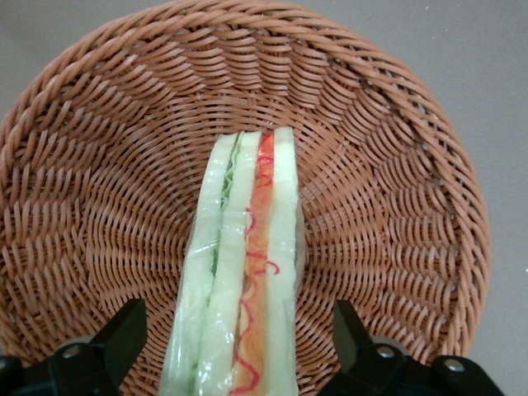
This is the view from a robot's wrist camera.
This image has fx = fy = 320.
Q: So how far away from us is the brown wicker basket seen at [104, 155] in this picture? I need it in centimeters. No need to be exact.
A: ~22 cm
